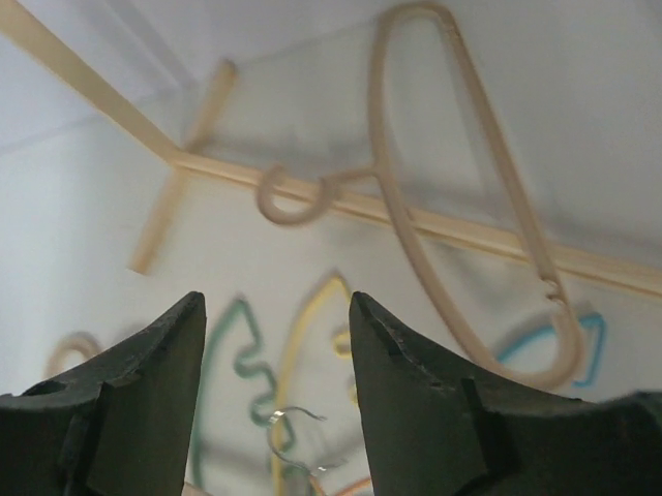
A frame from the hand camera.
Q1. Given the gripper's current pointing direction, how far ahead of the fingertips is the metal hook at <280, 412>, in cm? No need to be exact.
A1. 6

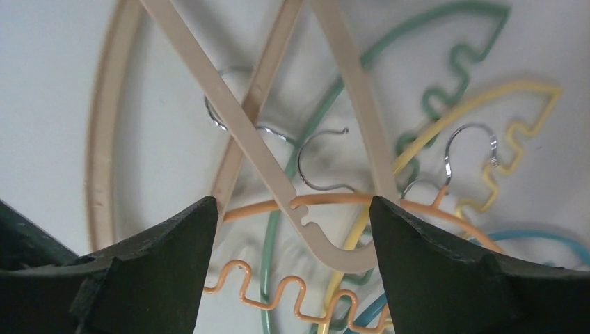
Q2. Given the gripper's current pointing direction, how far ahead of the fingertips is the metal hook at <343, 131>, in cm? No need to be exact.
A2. 10

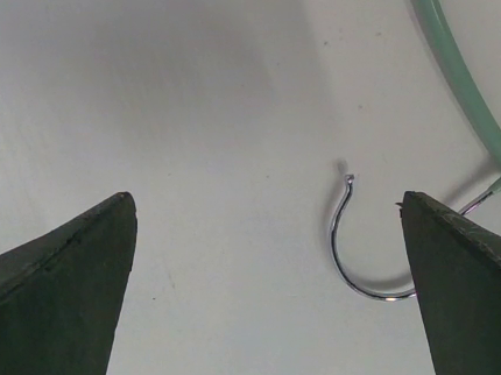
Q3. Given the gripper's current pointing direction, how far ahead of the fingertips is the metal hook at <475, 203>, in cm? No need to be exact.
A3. 3

